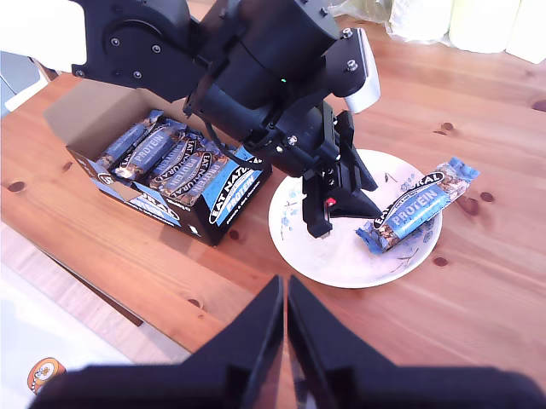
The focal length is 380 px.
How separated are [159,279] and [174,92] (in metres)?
0.274

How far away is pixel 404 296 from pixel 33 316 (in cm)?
42.5

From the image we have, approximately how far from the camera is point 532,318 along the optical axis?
375 mm

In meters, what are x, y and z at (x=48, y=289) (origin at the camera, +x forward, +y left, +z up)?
(0.492, 0.293, -0.105)

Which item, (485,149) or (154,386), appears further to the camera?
(485,149)

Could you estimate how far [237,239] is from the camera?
1.609 ft

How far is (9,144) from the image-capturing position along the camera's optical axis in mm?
703

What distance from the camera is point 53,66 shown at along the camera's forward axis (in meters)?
0.244

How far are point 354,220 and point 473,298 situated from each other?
0.150 meters

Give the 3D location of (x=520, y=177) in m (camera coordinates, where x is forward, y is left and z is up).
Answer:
(0.476, -0.297, 0.036)

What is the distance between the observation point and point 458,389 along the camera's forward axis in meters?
0.053

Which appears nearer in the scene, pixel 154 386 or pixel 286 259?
pixel 154 386

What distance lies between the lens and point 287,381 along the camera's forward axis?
380 mm

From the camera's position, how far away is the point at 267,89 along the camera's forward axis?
26.0 cm

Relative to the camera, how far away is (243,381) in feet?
0.218

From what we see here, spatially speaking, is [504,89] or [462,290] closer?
[462,290]

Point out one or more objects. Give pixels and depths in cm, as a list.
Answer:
- plate (333,256): 44.4 cm

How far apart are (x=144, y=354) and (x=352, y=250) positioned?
25.6 cm
